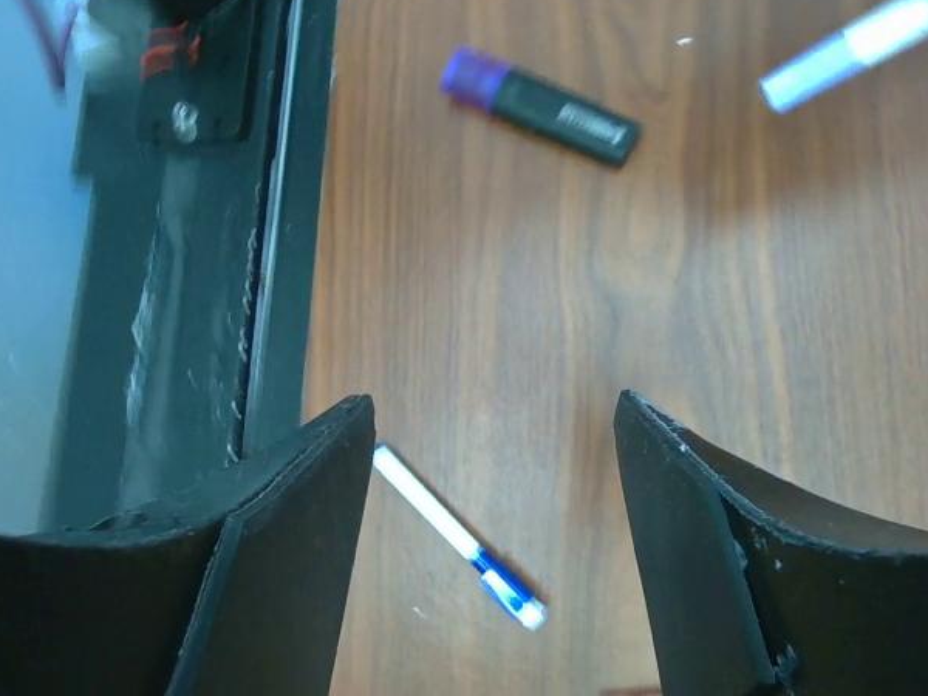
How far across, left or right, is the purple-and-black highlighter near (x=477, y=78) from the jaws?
1.0 centimeters left

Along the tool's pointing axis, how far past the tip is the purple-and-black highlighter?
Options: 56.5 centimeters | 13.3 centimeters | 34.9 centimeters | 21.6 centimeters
21.6 centimeters

